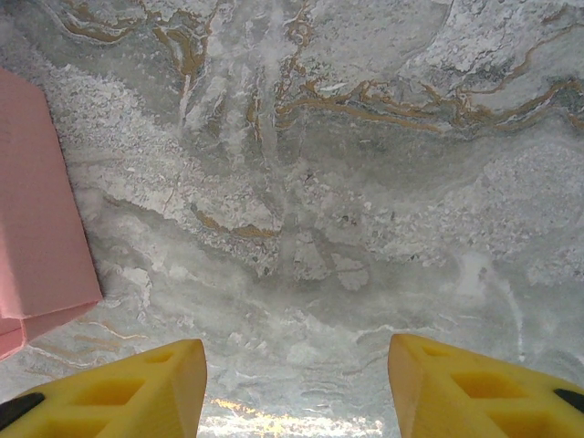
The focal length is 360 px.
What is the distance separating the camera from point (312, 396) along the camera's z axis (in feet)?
0.47

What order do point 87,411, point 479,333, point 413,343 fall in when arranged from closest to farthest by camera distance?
point 87,411, point 413,343, point 479,333

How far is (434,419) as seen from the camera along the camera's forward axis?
0.07 m

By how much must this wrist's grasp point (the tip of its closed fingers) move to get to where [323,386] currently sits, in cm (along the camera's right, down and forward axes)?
(1.1, 3.2, 4.9)

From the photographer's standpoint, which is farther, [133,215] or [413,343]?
[133,215]

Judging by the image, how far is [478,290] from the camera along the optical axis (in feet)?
0.45

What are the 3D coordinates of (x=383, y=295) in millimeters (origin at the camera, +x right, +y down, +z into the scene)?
(36, 30, 141)

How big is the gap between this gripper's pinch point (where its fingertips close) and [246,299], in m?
0.06

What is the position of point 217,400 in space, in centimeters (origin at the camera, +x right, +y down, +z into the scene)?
(-3.2, 7.5, 14.8)

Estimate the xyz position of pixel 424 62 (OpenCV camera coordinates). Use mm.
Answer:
(53, -63, 142)

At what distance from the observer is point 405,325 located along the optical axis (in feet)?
0.46

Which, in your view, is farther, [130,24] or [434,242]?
[130,24]

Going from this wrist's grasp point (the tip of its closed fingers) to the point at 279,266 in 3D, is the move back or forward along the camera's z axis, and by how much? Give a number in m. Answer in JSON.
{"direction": "forward", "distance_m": 0.053}

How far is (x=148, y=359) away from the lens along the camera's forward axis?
79 millimetres

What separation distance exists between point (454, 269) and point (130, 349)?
0.456ft

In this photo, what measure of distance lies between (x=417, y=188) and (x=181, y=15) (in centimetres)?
12.7

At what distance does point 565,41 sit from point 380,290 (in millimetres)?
119

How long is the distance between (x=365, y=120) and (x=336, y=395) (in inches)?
4.37

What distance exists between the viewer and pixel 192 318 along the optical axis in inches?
5.92

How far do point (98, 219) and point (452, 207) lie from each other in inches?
5.92

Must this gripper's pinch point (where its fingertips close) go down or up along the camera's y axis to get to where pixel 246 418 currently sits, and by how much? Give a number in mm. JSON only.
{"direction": "down", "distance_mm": 47}

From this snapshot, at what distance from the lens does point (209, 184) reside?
0.498 ft

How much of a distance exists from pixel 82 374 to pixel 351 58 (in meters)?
0.14

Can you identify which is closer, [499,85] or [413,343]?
[413,343]

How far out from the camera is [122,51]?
0.16 metres

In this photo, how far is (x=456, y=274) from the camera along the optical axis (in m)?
0.14

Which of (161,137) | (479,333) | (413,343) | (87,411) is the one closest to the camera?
(87,411)
